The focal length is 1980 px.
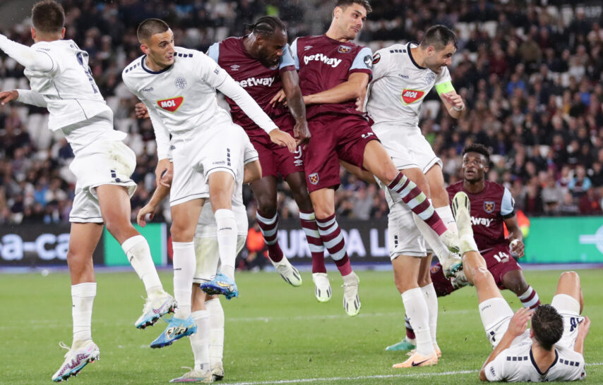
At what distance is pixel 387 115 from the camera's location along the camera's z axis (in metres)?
19.0

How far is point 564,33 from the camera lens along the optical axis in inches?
2009

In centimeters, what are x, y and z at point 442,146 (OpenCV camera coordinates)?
(330, -108, 4628)

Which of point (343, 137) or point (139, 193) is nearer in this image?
point (343, 137)

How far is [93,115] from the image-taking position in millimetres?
15869

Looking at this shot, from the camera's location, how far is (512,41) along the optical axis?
166 ft

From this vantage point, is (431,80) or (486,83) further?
(486,83)

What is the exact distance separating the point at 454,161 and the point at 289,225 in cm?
414

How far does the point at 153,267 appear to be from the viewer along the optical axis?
15.7 metres

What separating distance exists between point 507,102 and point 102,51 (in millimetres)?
15408

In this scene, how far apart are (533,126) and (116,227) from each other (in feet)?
103

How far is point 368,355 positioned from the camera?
18.8 meters

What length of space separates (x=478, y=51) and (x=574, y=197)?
398 inches

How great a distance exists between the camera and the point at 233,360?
18.6 meters

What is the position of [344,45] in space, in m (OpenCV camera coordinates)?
(0.40, -1.37, 18.41)

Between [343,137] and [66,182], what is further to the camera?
[66,182]

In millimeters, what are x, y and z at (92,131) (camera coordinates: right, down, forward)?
(-1680, -492, 15948)

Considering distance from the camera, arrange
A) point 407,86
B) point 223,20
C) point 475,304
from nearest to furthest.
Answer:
point 407,86, point 475,304, point 223,20

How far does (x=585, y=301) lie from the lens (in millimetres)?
29137

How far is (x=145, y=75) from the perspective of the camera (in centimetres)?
1575

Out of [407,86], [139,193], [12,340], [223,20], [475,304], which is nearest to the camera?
[407,86]

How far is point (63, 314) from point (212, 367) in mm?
13524

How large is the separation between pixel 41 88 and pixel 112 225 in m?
1.35
